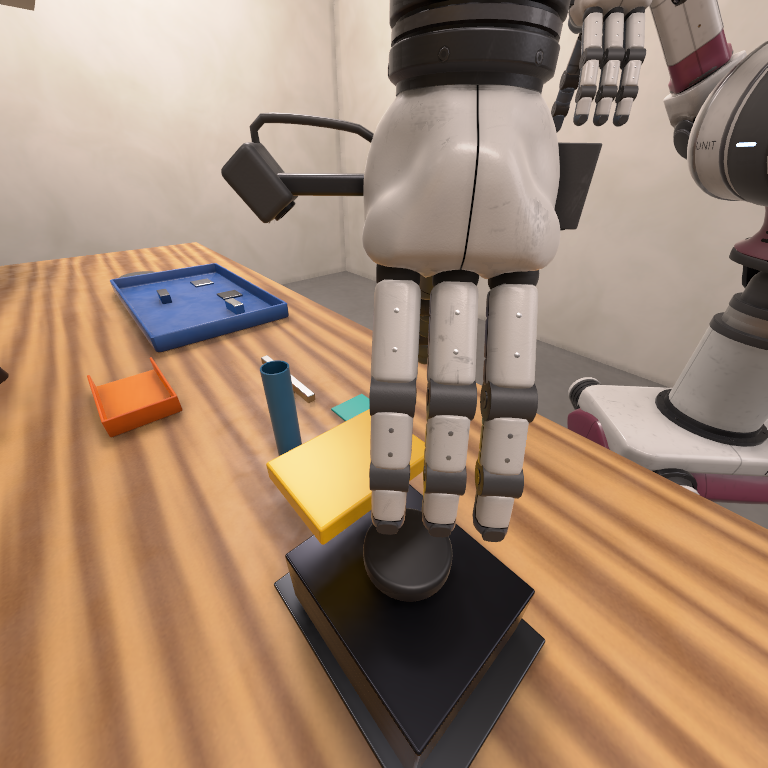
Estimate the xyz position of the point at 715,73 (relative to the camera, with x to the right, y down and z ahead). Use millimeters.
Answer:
(590, -552, 604)

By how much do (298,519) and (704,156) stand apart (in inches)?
33.81

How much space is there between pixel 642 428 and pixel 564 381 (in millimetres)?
1273

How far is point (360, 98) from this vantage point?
2.734 m

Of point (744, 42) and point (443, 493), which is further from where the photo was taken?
point (744, 42)

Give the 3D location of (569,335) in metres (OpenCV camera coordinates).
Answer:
(1.190, -0.311, 2.180)

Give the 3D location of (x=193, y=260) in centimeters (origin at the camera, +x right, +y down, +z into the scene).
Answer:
(-68.1, -44.1, 121.4)

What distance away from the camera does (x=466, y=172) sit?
0.106 metres

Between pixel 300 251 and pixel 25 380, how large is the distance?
2997mm

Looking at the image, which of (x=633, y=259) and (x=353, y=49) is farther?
(x=353, y=49)

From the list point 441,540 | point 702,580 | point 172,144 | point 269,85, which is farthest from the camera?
point 269,85

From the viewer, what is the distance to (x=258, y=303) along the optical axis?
84.8 centimetres

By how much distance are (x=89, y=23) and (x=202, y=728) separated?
3.157m

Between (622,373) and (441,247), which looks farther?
(622,373)

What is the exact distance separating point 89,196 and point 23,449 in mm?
2576

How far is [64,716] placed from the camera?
0.749 feet

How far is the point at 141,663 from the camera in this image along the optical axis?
0.253 metres

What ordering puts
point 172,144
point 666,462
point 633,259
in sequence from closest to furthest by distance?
point 666,462
point 633,259
point 172,144

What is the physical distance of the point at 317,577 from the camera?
243mm

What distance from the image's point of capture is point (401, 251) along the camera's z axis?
0.120m

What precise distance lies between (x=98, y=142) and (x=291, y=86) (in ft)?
4.724

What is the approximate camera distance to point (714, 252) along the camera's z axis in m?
1.558

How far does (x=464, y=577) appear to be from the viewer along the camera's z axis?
9.62 inches
